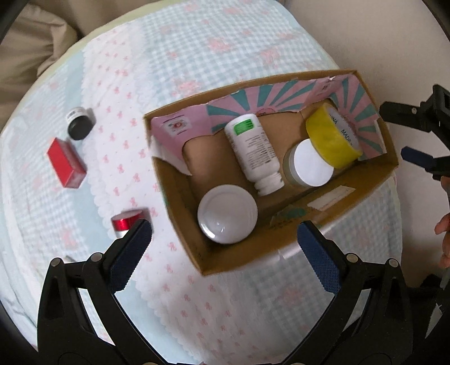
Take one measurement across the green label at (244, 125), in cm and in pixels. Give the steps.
Physical span ≈ 2.5 cm
Edge pixels: (234, 131), (252, 122)
Span in the image = √((252 - 234)² + (131 - 122)²) = 20 px
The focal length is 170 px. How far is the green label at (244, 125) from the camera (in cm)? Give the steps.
Distance = focal length × physical span / span in the image = 170 × 2.5 / 20 = 21.2 cm
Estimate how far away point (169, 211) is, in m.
0.147
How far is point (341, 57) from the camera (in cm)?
39.4
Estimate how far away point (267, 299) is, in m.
0.221
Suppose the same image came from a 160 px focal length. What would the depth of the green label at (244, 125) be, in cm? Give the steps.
Distance = focal length × physical span / span in the image = 160 × 2.5 / 20 = 20.0 cm
